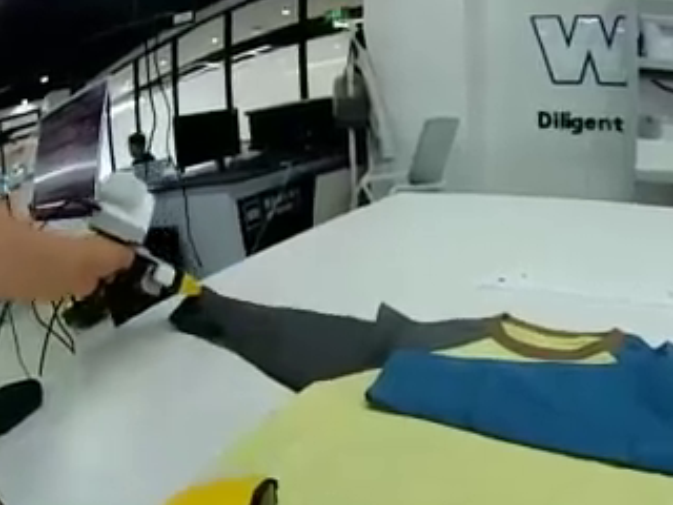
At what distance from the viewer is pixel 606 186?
2282 mm

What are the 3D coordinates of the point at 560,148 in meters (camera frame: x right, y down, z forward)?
(1.316, -0.662, 2.397)

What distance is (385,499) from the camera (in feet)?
0.825

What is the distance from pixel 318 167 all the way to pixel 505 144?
1169 mm

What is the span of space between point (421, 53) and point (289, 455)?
261.9cm

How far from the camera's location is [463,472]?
25.9cm

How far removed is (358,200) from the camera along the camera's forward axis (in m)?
2.869

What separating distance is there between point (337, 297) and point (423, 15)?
95.08 inches

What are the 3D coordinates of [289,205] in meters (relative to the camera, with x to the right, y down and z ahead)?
(-0.279, -0.269, 2.551)

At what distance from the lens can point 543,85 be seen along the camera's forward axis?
235.1 cm

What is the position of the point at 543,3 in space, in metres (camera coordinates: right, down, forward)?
(1.128, -1.571, 2.199)

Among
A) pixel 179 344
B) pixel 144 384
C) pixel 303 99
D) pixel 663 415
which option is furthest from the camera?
pixel 303 99

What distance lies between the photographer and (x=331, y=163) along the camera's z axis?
8.970 ft

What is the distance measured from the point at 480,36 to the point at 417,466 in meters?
2.754

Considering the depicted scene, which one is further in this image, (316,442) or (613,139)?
(613,139)

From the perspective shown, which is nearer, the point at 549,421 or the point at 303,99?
the point at 549,421

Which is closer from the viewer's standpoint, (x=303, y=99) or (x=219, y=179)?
(x=219, y=179)

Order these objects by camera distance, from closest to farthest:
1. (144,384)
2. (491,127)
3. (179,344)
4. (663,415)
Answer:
(663,415)
(144,384)
(179,344)
(491,127)

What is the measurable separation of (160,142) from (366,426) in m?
5.572

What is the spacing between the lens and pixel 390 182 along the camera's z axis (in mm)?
2681

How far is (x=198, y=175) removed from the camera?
2783 mm

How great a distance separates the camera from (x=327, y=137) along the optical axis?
305.6 cm

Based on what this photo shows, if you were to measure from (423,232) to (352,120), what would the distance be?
79.27 inches
